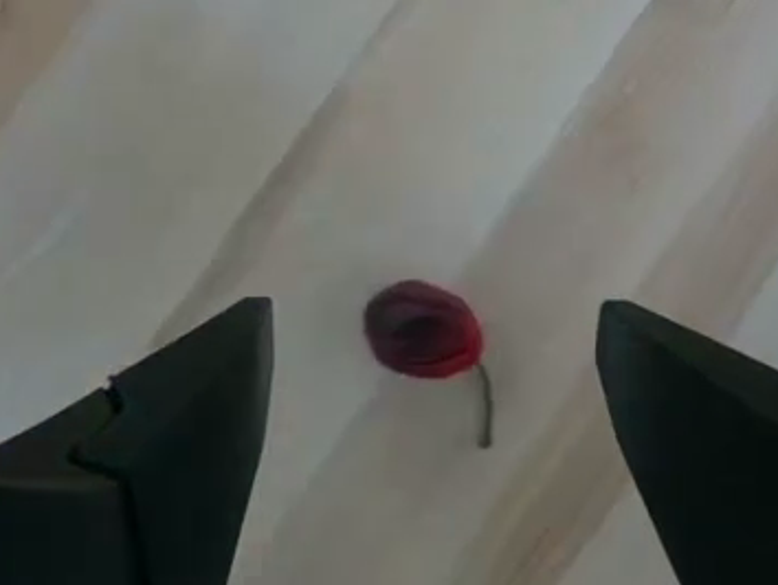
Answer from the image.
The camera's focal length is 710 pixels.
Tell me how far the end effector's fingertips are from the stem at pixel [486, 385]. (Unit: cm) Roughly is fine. My estimate: 6 cm.
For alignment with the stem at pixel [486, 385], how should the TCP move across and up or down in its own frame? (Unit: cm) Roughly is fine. Move the gripper 2 cm right and 4 cm down.
